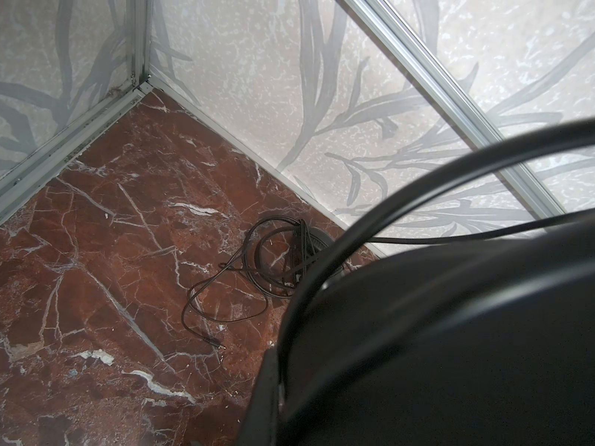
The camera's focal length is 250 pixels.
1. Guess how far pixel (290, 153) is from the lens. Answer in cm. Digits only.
63.8
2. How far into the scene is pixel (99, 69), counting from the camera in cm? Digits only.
47.6
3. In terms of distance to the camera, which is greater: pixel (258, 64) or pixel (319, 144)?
pixel (319, 144)
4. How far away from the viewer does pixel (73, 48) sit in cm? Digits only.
39.7
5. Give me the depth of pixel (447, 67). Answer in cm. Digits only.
40.5
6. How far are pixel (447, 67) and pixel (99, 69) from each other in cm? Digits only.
63.6
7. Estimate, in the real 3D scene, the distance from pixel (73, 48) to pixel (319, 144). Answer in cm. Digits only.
47.8
